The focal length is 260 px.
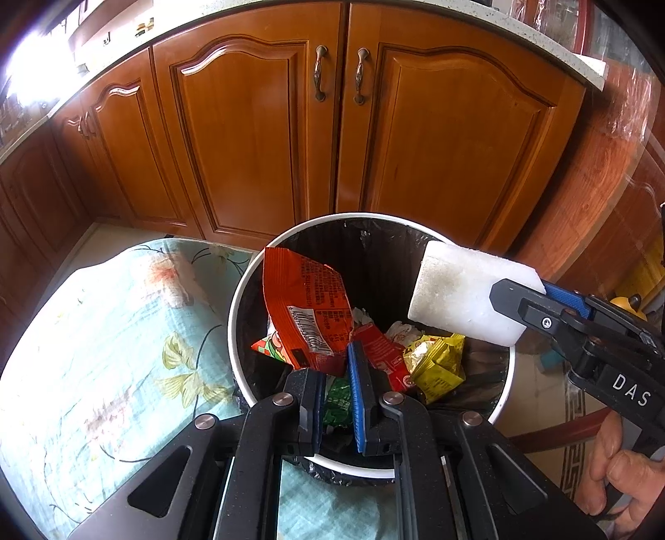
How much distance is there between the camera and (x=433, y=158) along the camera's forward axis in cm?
41.1

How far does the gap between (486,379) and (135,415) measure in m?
0.261

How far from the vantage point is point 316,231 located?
21.8 centimetres

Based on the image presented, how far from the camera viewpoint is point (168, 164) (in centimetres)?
49.5

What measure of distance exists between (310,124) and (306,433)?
463 millimetres

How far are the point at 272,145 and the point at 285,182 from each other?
0.088 meters

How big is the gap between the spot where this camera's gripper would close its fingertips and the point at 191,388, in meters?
0.104

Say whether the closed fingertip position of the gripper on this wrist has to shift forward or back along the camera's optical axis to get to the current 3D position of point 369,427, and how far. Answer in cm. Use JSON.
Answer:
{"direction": "back", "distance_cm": 6.2}

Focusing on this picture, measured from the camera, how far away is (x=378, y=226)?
22.8cm

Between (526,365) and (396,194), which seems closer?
(396,194)

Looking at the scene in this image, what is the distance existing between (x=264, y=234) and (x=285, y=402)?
60.5 cm

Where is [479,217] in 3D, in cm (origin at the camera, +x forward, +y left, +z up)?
(48.4, -31.1, 14.3)

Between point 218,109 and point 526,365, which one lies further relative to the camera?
point 526,365

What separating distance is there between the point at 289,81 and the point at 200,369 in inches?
16.86

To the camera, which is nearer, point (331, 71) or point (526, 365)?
point (331, 71)

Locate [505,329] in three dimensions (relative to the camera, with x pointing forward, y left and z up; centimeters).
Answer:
(14.6, -11.5, -3.1)

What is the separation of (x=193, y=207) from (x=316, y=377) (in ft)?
2.240

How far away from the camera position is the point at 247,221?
23.89 inches

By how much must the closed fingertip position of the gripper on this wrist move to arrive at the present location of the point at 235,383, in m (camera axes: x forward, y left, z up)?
(0.038, 0.073, -0.038)

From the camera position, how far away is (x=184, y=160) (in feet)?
1.575

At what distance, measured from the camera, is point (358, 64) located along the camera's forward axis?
0.986 feet

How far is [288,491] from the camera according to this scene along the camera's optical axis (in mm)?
121

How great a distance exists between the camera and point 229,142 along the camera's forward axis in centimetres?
42.5

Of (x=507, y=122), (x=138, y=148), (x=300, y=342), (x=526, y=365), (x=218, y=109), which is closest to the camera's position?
(x=300, y=342)

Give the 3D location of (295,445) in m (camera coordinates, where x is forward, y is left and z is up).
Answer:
(0.065, 0.012, -0.048)

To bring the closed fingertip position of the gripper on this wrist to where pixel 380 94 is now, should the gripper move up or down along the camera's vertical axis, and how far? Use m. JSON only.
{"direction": "up", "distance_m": 0.346}

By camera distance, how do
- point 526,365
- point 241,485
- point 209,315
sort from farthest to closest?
point 526,365 → point 209,315 → point 241,485
